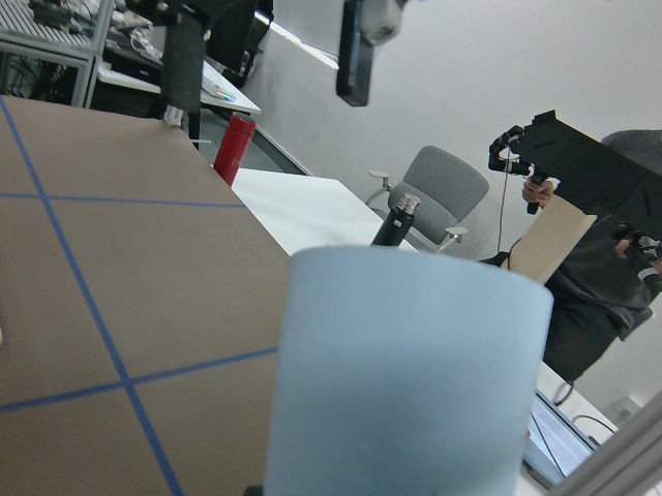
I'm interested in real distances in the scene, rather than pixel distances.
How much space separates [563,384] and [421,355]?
1.309 meters

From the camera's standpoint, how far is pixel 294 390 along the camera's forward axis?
122 millimetres

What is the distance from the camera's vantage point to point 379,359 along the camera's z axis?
109 millimetres

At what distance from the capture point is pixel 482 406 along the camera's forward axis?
112 mm

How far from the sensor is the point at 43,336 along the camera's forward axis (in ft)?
1.850

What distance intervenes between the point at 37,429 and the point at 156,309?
0.762 ft

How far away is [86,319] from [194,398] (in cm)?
17.6

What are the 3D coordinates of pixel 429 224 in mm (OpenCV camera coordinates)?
(521, -116, 2555)

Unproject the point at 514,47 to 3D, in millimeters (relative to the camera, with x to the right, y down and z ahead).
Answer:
(987, -1081, 2586)

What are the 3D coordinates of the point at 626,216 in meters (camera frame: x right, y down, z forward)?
(0.670, -0.068, 1.088)

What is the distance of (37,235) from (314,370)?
0.726 metres

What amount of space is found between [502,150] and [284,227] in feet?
2.101

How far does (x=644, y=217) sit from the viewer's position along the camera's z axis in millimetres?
1071

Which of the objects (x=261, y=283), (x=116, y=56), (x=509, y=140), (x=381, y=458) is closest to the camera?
(x=381, y=458)

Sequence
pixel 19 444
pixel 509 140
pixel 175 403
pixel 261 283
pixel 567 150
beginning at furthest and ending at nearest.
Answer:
pixel 509 140 → pixel 567 150 → pixel 261 283 → pixel 175 403 → pixel 19 444

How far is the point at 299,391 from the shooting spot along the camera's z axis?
0.394 ft

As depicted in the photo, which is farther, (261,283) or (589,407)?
(589,407)

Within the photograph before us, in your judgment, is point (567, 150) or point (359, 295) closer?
point (359, 295)

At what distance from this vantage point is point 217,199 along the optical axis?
103.8 centimetres

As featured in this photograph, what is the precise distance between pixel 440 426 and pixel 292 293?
0.050 metres

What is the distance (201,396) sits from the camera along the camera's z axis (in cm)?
58.9

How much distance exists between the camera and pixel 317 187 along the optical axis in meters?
1.660

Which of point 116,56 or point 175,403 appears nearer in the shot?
point 175,403
